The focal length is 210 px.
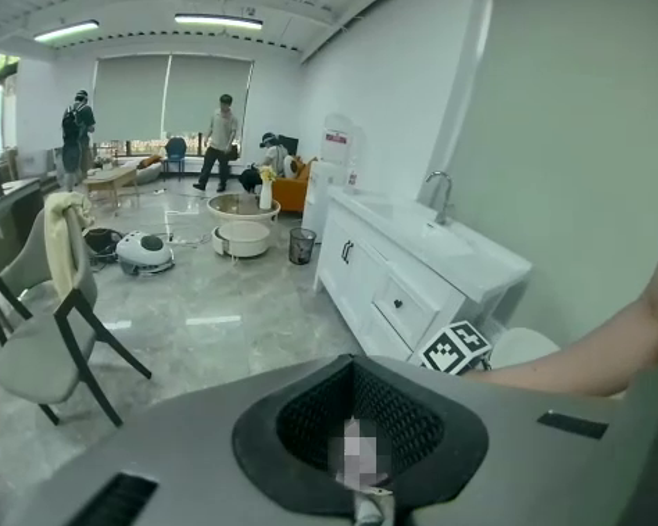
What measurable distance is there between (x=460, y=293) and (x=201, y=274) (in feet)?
5.668

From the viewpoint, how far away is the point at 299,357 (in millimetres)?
1131

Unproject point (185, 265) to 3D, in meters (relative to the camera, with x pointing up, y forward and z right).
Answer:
(-0.030, 1.597, -1.202)

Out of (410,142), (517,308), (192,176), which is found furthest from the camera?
(192,176)

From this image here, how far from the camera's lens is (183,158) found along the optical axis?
368.4 cm

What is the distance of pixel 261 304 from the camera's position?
1.424 meters

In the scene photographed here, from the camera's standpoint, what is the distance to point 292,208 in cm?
275.9

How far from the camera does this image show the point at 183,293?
1348 mm

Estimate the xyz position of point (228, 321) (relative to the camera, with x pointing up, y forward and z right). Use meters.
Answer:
(-0.365, 1.244, -0.632)

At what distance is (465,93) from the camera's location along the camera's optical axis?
927mm

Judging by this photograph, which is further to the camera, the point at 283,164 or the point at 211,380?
the point at 283,164

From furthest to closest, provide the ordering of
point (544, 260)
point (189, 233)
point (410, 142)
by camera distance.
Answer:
point (189, 233), point (410, 142), point (544, 260)

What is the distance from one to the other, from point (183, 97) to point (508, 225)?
5.636 metres

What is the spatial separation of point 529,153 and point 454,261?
2.646 feet

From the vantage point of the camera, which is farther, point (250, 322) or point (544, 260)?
point (250, 322)

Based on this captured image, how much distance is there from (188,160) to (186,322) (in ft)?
14.292

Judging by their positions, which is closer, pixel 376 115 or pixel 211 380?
pixel 211 380

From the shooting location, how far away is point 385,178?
1.539 m

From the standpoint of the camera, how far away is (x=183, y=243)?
6.101 ft

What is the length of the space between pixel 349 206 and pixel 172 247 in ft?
5.708

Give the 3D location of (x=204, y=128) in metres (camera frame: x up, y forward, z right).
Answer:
(2.866, 3.752, -2.746)

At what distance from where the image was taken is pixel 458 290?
21.43 inches

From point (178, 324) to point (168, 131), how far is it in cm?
467.5
